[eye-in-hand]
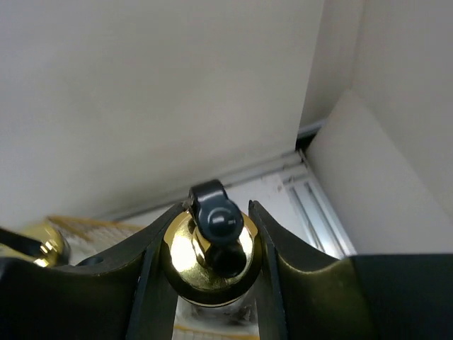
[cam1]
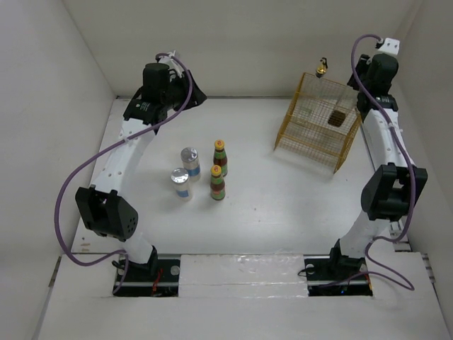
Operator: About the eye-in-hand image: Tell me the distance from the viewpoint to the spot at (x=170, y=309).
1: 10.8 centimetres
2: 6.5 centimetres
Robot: 1
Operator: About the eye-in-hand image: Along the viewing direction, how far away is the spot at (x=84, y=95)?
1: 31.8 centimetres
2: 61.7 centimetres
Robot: 1
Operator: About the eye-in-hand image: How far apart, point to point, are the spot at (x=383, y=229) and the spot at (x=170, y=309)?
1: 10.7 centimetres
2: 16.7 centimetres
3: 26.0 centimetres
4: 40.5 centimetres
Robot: 4
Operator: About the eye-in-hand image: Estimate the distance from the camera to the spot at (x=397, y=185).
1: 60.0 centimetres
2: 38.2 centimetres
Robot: 2
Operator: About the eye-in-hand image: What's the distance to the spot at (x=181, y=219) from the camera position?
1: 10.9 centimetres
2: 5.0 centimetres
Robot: 1
